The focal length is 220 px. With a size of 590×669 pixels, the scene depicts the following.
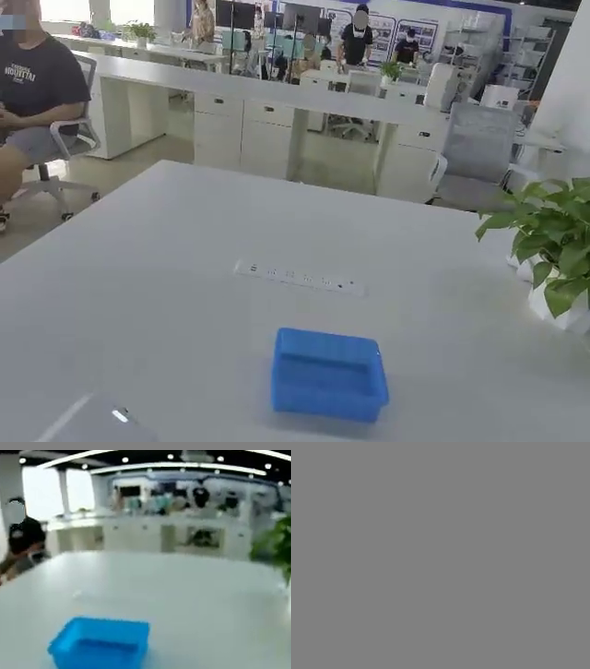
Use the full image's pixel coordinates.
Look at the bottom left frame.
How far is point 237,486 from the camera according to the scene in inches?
174.58

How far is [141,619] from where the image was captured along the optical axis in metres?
0.508

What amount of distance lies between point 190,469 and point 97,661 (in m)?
4.897

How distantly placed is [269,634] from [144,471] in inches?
190.29

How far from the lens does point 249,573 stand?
84.9 cm

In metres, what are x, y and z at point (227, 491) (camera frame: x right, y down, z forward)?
(1.753, -1.564, 4.503)

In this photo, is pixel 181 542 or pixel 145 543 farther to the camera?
pixel 181 542

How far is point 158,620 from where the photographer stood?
505 millimetres

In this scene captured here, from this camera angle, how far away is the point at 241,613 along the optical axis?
0.543m

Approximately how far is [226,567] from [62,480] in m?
4.308

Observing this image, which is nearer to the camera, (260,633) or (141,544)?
(260,633)

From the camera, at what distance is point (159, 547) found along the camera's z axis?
279.2 centimetres

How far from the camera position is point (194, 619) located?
51.2 cm

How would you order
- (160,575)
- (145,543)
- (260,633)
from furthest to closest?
(145,543), (160,575), (260,633)

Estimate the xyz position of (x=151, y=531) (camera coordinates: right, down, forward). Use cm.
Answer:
(8.0, -34.8, 275.9)

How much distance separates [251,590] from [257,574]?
19.4 cm

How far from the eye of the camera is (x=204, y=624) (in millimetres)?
493

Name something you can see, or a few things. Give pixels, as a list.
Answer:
- blue container (100, 647)
